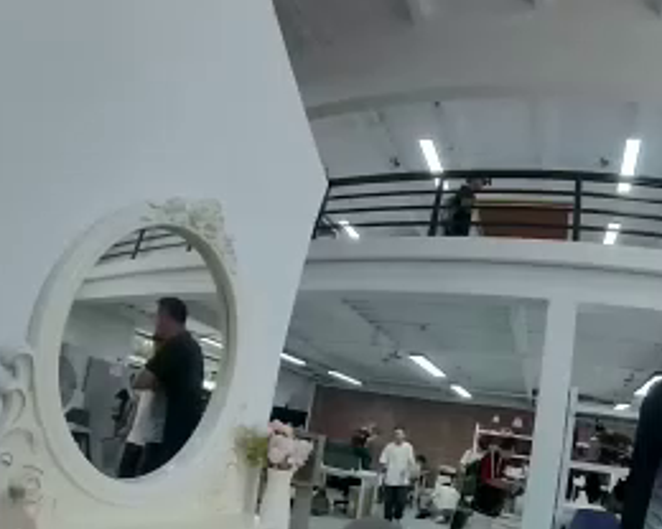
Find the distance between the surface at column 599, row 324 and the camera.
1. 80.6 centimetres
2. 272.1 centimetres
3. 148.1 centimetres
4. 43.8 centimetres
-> 2
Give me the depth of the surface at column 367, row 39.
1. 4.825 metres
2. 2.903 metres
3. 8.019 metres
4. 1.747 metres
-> 1
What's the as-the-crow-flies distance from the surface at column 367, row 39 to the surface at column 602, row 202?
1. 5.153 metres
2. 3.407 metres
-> 2
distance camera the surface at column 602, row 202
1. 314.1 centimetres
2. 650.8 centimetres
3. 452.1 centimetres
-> 1
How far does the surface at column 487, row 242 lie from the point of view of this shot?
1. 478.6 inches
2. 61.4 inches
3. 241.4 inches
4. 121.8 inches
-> 4
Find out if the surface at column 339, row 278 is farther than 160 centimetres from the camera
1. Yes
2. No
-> 1
